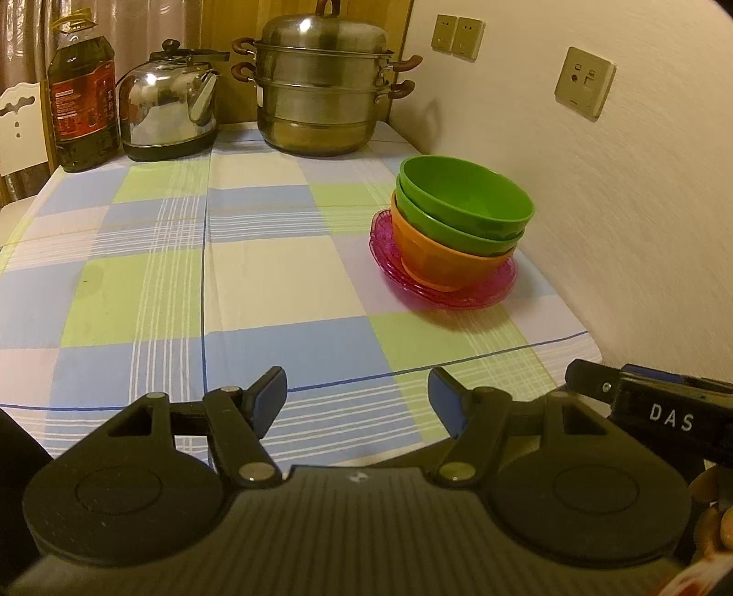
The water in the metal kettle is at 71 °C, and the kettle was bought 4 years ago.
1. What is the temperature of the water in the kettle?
71 °C
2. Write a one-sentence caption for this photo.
A robot gripper faces a table with a checked cloth, holding stacked bowls, a kettle, a steamer pot and a bottle.
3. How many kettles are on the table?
There is one kettle on the table.
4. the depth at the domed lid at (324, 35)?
0.492 m
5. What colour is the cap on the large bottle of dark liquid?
Yellow
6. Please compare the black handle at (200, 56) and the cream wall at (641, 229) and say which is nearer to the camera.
the cream wall
